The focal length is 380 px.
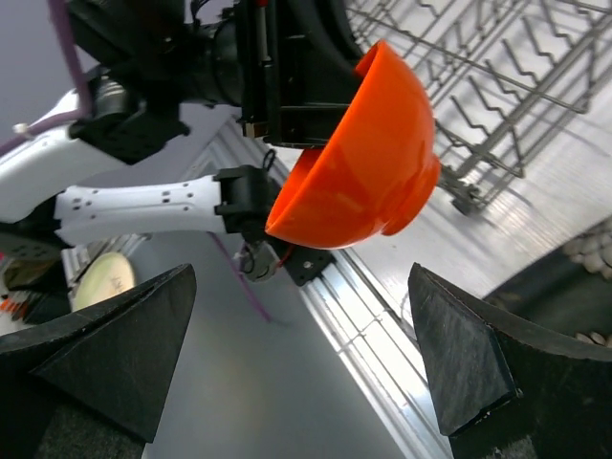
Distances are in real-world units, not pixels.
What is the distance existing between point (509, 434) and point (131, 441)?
9.2cm

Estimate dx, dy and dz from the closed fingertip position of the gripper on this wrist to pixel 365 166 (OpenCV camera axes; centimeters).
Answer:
(2.6, -4.3, 0.2)

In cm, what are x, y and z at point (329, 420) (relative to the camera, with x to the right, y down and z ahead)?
(2.0, 24.5, 47.4)

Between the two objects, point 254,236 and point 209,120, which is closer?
point 254,236

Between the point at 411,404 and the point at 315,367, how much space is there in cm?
13.5

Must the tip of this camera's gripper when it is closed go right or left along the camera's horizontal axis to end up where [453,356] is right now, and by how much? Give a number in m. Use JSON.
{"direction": "right", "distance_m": 0.043}

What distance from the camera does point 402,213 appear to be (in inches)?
7.12

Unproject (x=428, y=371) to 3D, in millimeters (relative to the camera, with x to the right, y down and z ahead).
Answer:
(38, 47, 123)

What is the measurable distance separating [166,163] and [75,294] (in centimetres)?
41.2

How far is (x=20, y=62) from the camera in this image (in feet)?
1.708

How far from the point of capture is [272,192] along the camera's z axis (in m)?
0.498

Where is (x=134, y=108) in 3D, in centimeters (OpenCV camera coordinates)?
(-13.9, -9.2, 28.9)

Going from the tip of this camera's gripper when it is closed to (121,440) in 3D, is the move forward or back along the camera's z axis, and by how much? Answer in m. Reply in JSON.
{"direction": "back", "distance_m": 0.055}

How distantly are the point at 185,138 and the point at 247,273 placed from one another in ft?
1.035

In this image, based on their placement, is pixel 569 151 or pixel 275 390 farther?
pixel 275 390

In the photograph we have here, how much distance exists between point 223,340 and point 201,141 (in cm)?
39.8

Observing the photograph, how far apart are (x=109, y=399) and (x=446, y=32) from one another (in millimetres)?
604

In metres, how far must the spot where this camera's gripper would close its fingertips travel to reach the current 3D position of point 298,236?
0.027

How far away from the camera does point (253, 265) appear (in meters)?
0.600

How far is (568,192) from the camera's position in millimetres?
410

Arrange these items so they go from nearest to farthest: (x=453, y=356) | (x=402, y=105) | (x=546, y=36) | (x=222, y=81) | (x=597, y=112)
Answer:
(x=453, y=356)
(x=402, y=105)
(x=222, y=81)
(x=597, y=112)
(x=546, y=36)

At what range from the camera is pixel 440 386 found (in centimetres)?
11.2

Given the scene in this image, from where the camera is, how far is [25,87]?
21.35 inches

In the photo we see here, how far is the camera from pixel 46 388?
68mm

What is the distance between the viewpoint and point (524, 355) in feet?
0.219

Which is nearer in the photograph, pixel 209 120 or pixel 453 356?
pixel 453 356

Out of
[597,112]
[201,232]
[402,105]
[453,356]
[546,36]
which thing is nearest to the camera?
[453,356]
